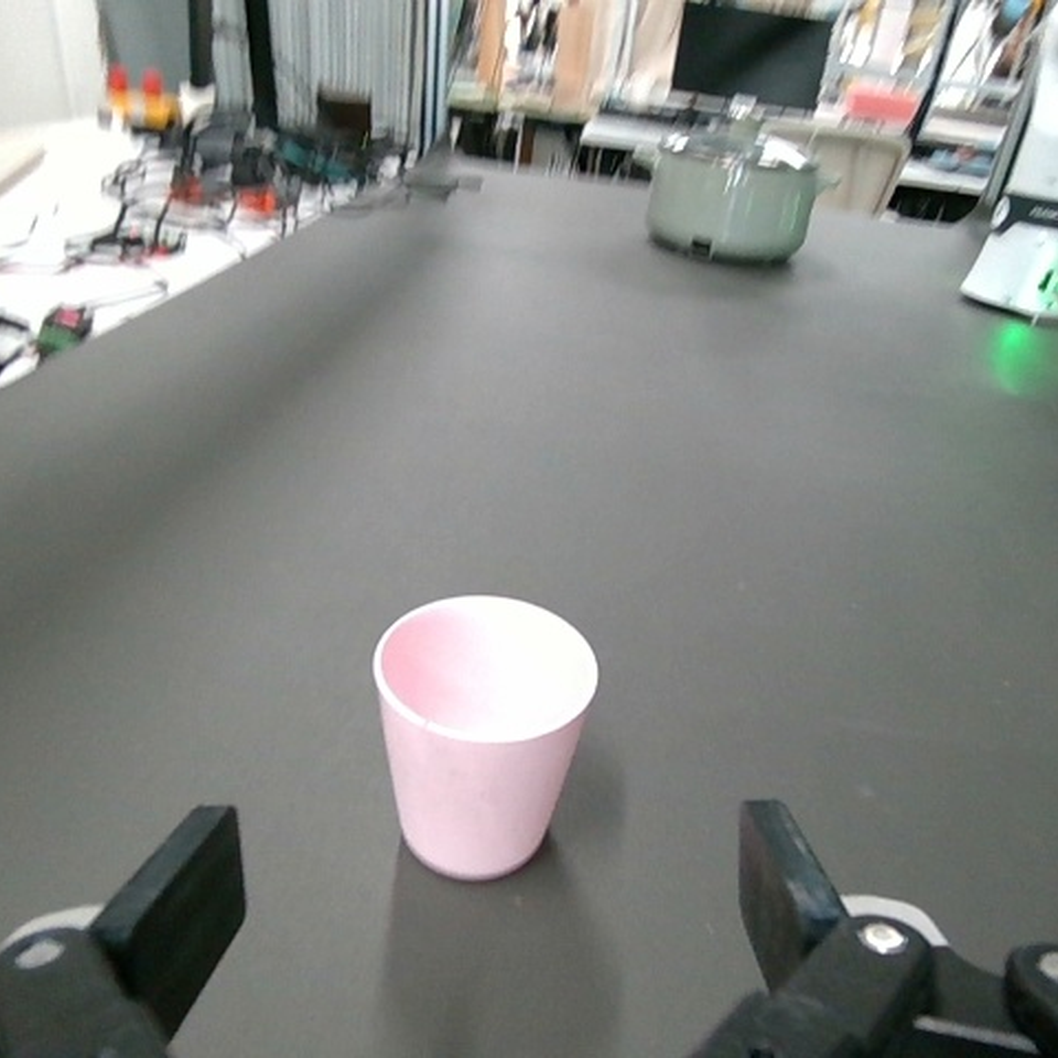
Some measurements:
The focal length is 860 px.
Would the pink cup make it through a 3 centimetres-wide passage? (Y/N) N
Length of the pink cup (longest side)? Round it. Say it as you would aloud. Ten centimetres
